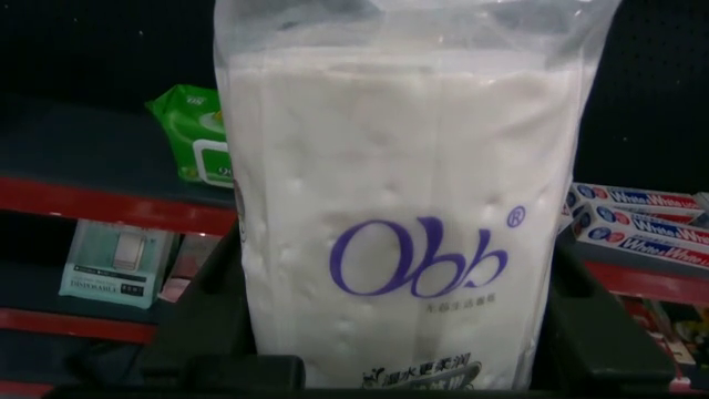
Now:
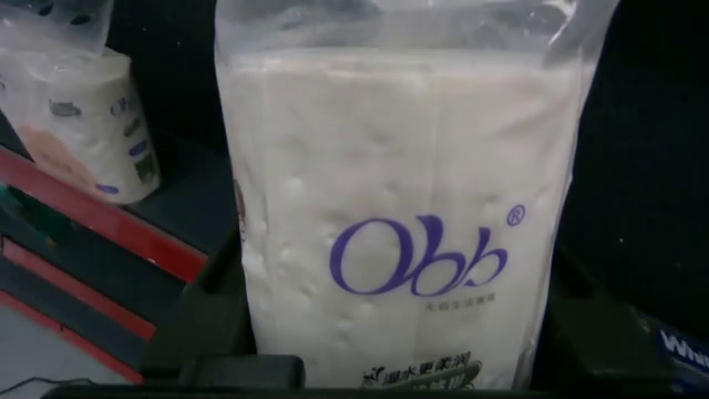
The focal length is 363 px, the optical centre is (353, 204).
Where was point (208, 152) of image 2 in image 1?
[44, 103]
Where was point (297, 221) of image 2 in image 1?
moved
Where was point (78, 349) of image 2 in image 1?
out of view
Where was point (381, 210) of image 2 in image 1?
moved
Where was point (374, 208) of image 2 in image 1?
moved
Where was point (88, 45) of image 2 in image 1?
out of view
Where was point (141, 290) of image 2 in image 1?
[21, 284]
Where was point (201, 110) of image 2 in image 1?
[19, 59]
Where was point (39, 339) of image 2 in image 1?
out of view
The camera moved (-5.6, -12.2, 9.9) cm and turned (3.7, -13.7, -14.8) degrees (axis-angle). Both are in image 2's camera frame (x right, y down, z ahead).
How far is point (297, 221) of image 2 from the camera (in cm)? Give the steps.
Match in image 1: it moved, so can't triangulate
Depth ~ 6.5 cm
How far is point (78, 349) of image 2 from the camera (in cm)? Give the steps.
Match in image 1: out of view, so can't triangulate
Depth ~ 102.8 cm
